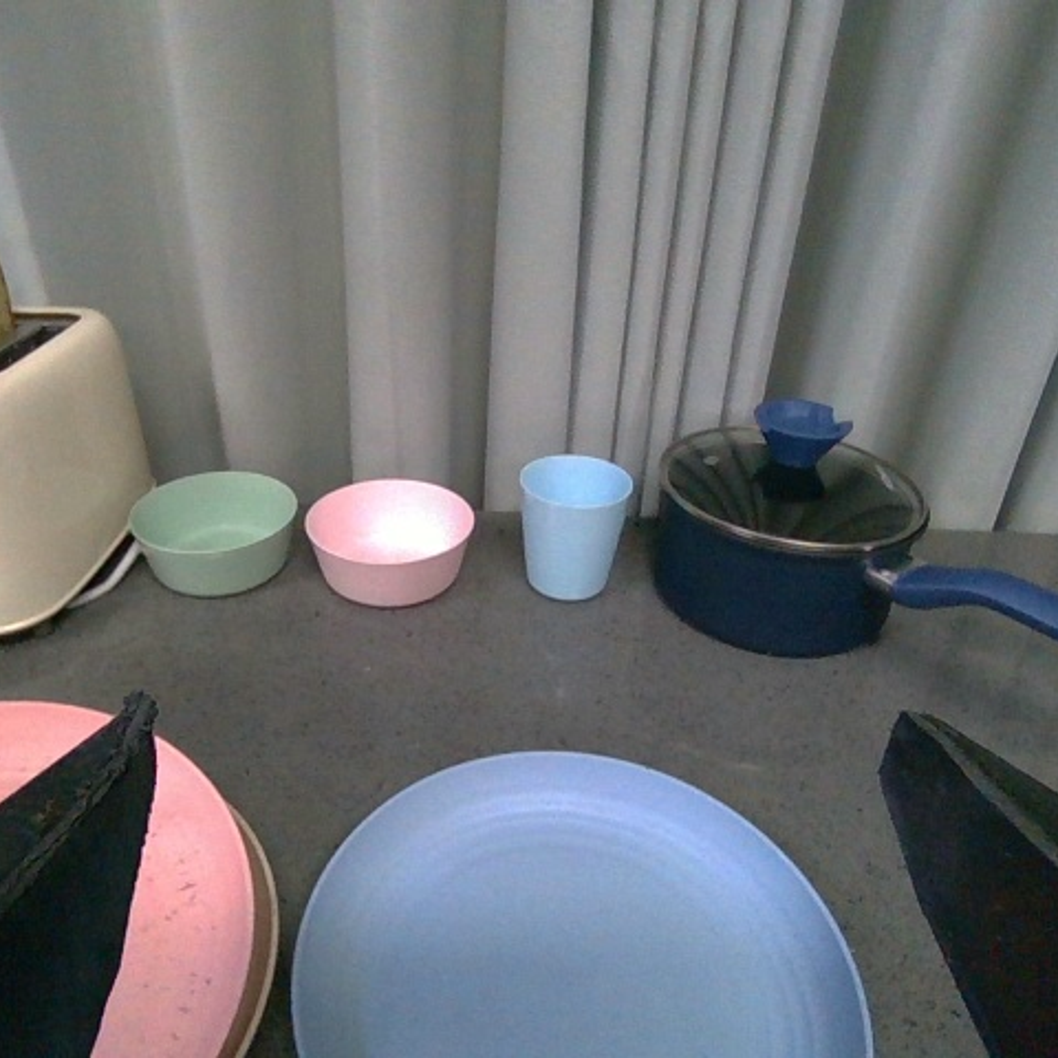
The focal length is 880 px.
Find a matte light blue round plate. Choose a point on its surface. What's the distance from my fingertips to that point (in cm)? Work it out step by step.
Where the fingertips would meet: at (510, 736), depth ≈ 10.0 cm
Matte light blue round plate: at (556, 904), depth ≈ 38.4 cm
Forward = object depth - fingertip depth = 38.4 - 10.0 = 28.4 cm
Right of the fingertips ≈ 4.3 cm
Down from the fingertips ≈ 13.8 cm
Straight-line distance = √(forward² + right² + down²) = √(28.4² + 4.3² + 13.8²) = 31.9 cm
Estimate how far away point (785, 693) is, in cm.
51.5
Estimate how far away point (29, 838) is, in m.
0.075
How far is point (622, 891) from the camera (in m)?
0.390
